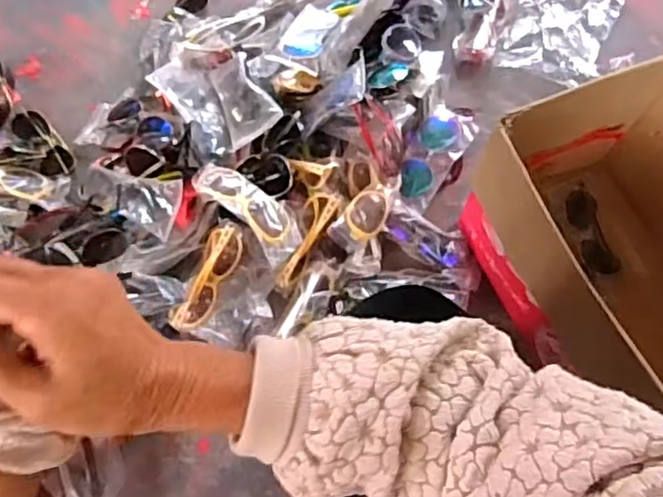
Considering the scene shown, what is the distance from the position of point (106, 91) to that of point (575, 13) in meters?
0.80

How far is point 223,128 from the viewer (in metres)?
0.93

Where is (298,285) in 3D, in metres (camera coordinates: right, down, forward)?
(-0.046, 0.051, 0.898)

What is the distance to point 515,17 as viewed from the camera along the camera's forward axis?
1.11 m

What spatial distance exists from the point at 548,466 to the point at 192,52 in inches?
34.86

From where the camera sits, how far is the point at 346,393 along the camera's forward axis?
1.024 feet

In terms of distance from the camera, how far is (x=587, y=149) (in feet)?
2.96

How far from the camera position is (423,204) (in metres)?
0.94

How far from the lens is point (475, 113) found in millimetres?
1002

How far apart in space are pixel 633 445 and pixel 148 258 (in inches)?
27.10

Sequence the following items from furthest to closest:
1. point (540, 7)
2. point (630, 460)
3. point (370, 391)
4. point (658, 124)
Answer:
1. point (540, 7)
2. point (658, 124)
3. point (370, 391)
4. point (630, 460)

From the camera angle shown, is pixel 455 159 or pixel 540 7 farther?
pixel 540 7

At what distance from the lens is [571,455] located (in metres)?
0.27

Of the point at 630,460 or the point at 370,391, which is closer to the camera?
the point at 630,460

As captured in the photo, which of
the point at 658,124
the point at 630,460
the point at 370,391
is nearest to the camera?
the point at 630,460

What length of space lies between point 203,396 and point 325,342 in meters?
0.07

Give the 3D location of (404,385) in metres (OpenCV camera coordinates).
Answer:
(0.036, 0.068, 0.318)

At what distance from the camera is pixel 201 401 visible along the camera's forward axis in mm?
318

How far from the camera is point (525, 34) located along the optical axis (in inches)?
43.63

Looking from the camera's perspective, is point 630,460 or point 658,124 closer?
point 630,460

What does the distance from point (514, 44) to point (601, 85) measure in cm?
27.3

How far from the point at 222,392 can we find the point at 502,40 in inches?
36.64

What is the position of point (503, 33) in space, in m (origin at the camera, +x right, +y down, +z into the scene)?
(0.298, -0.374, 1.116)
